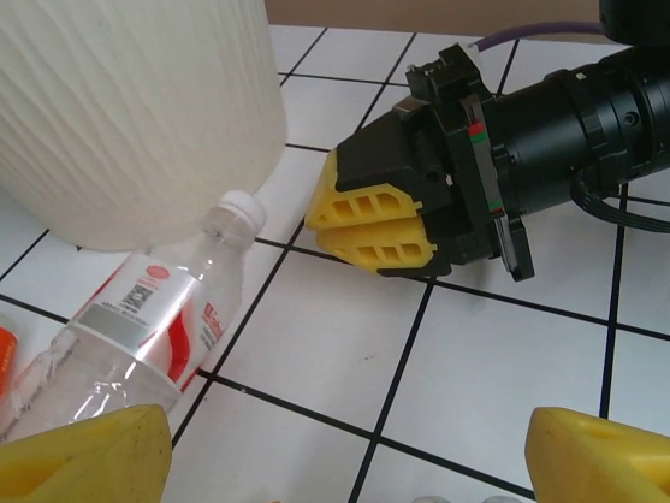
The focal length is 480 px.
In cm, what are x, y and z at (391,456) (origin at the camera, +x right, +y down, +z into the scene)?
(2.8, 10.0, 22.9)

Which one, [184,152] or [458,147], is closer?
[458,147]

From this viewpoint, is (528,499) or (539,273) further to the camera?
(539,273)

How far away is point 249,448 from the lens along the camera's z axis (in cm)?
24.3

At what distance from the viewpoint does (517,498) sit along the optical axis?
0.21m

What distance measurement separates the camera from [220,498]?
0.23 metres

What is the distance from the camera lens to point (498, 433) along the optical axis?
227 millimetres

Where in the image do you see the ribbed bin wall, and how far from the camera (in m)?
(116, 87), 0.247 m

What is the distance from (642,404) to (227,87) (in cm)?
28.7

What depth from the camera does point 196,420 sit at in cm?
25.7

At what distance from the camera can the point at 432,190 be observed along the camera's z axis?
20.3 centimetres

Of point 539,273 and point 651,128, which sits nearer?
point 651,128

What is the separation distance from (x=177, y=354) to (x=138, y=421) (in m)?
0.14

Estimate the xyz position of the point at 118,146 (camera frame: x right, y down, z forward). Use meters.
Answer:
(-0.124, -0.060, 0.272)

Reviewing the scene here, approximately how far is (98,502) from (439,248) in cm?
18.1

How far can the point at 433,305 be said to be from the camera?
27.9 cm

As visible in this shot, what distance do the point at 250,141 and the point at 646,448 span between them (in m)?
0.30

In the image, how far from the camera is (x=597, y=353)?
24.4cm
